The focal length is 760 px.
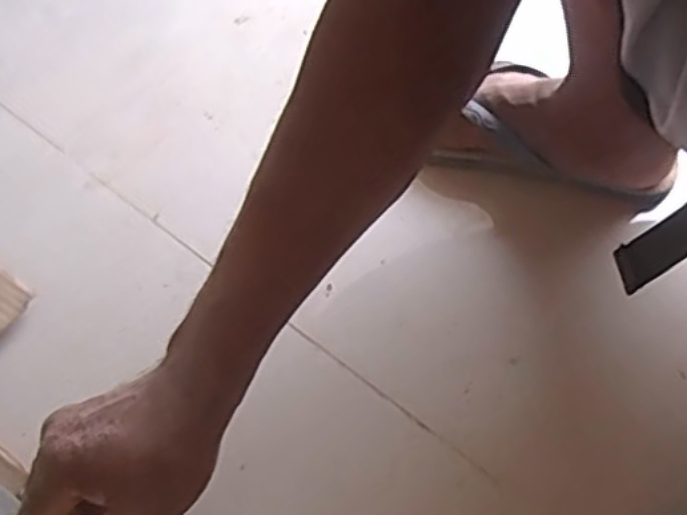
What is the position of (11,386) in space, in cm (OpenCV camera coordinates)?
(-21.8, 8.5, 48.2)

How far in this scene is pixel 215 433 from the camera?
0.38 metres

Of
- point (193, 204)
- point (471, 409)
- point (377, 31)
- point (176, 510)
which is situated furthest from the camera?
point (193, 204)

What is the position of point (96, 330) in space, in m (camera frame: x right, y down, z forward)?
(-0.172, 0.051, 0.517)

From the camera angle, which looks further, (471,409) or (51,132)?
(51,132)

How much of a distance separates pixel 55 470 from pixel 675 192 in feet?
1.70

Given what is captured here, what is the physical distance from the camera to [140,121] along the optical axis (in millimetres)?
634

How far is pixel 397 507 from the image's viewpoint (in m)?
0.48

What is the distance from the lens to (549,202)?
0.63 metres

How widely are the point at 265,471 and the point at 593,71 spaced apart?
35.6 cm

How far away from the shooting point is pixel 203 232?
57.7 centimetres

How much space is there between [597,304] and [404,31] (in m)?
0.34

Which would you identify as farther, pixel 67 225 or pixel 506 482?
pixel 67 225

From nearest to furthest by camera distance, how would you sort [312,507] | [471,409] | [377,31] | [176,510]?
1. [377,31]
2. [176,510]
3. [312,507]
4. [471,409]

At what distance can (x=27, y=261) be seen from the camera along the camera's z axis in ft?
1.74

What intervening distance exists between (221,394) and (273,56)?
40.7cm

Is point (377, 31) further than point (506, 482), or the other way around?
point (506, 482)

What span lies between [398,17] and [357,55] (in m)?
0.02

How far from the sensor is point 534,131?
58.6cm

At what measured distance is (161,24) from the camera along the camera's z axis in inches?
28.06

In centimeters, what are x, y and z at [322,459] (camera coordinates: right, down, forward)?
(-1.4, 13.1, 49.2)

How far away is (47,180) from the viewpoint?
1.913 ft

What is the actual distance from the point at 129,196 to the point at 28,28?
23.3 cm
